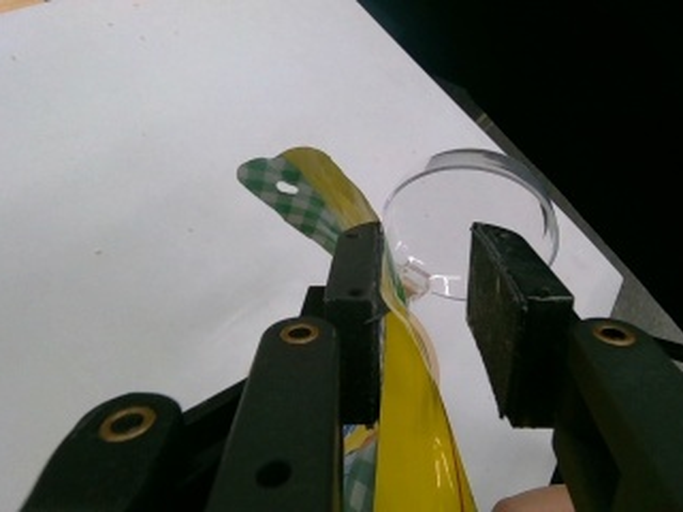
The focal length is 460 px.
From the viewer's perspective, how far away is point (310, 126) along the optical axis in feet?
1.260

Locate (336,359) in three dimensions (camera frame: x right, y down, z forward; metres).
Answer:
(-0.001, 0.015, 0.069)

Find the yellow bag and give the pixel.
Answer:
(408, 449)

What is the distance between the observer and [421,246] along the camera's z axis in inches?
8.74

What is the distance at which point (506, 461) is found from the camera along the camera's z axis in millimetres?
334

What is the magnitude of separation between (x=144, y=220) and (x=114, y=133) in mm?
66

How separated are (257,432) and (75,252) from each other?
10.31 inches

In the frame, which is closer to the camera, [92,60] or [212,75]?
[92,60]

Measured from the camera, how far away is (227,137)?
1.142 feet

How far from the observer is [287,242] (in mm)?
333

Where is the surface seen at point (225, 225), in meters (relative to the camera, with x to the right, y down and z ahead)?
(-0.078, -0.021, 0.320)

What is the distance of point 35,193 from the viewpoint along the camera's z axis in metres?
0.280

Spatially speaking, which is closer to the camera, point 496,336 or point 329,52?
point 496,336

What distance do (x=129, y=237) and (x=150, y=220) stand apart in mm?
17

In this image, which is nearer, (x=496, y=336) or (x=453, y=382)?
(x=496, y=336)

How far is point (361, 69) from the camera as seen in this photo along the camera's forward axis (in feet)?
1.439

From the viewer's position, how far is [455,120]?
0.466 m
